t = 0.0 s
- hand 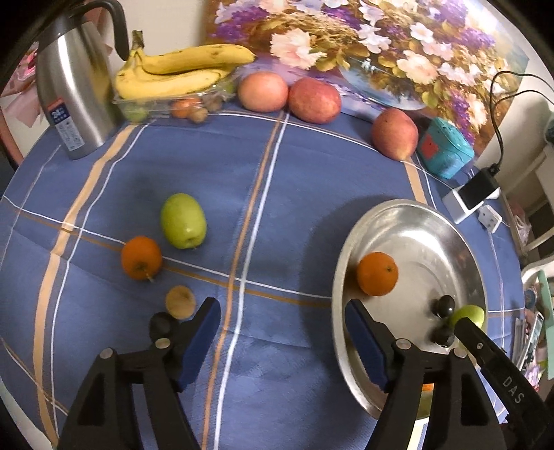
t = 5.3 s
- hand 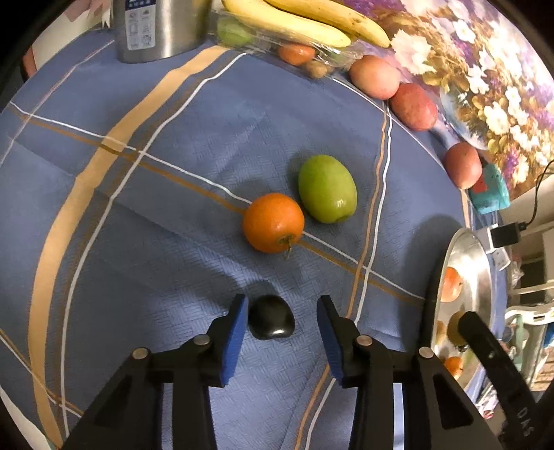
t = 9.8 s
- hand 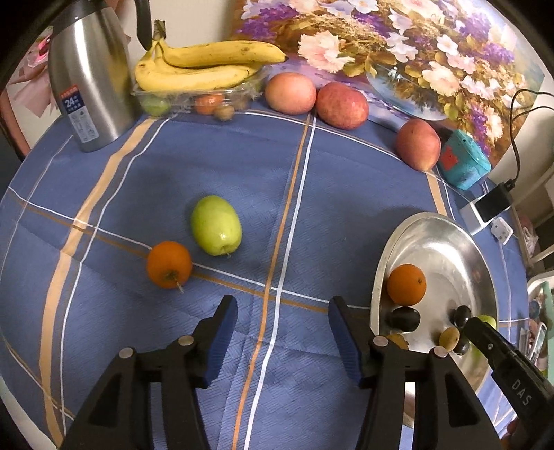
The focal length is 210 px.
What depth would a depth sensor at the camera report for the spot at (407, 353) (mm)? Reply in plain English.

About 68 millimetres from the camera.

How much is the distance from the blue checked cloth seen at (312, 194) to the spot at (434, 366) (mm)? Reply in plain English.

That's roughly 184 millimetres.

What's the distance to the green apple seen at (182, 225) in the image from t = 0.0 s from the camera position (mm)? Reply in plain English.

The depth is 152 millimetres.

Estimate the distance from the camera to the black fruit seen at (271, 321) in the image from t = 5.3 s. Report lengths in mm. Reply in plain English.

I'd say 115 millimetres.

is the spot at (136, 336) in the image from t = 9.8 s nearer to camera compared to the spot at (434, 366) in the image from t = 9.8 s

no

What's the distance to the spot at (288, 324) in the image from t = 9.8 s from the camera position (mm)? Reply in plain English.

It's about 158 millimetres away.

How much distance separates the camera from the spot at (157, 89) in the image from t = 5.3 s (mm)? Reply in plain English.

About 133 millimetres.

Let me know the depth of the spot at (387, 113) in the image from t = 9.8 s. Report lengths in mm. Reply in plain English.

I'd say 279 millimetres.

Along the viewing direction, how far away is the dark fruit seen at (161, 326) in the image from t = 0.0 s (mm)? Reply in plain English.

Somewhere near 127 millimetres.

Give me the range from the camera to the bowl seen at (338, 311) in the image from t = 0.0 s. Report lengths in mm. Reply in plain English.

Roughly 141 millimetres from the viewpoint.

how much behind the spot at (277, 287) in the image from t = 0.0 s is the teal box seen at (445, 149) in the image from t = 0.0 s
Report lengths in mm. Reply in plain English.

Around 64 millimetres deeper.

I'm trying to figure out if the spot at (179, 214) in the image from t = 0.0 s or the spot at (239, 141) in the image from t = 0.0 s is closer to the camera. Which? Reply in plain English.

The spot at (179, 214) in the image from t = 0.0 s, it seems.

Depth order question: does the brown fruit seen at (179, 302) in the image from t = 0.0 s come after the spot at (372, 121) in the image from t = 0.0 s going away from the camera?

no

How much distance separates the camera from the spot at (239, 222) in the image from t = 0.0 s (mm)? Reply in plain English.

Close to 192 millimetres.

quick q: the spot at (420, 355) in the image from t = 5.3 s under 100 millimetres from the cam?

yes

